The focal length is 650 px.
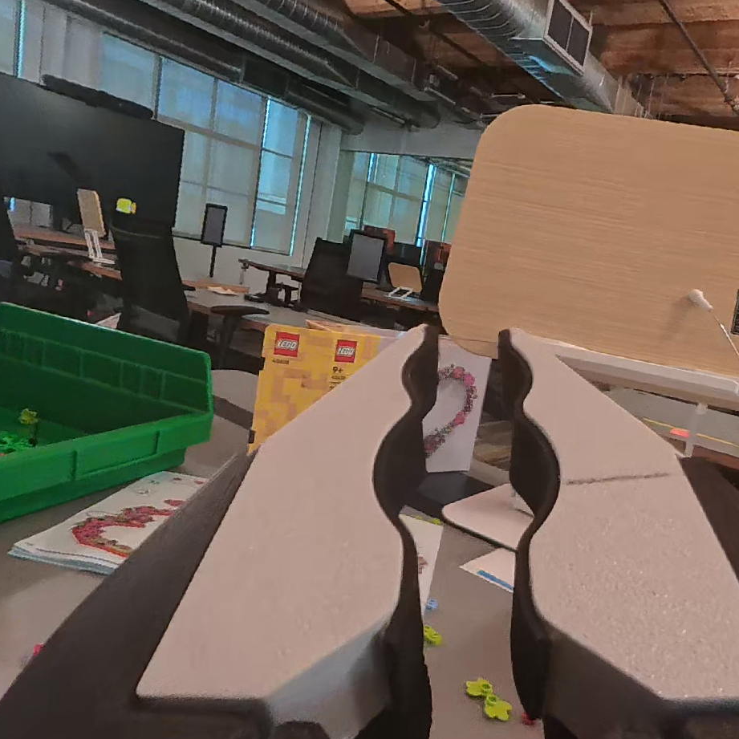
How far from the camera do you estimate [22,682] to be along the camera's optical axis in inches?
2.81

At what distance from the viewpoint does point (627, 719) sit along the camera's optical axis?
0.061m

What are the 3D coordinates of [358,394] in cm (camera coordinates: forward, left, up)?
(11.2, 0.1, -0.5)

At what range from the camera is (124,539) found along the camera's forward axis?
45.1cm

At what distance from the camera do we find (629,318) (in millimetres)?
517

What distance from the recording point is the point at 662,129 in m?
0.539

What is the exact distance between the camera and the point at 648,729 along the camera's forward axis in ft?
0.185

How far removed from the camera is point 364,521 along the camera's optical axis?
0.279 ft

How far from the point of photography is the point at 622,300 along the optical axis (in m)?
0.522

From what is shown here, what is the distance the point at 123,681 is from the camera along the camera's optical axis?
0.070 metres
